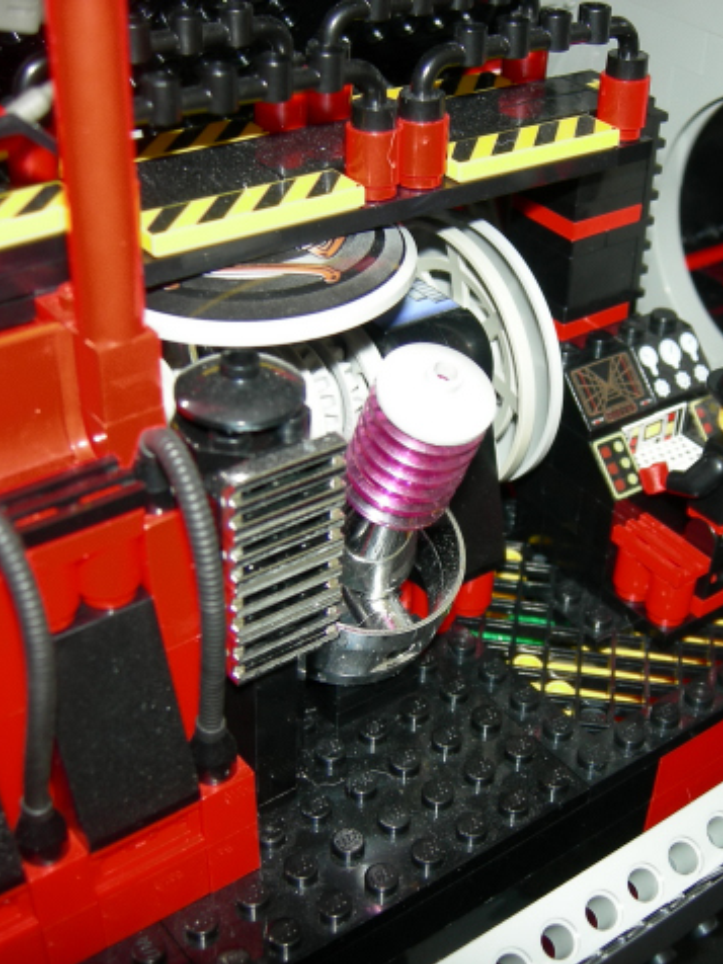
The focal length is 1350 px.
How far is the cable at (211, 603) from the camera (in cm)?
16.6
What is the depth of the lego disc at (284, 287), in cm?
19.0
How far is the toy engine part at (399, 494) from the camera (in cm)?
18.5
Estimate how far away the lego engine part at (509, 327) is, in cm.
23.2
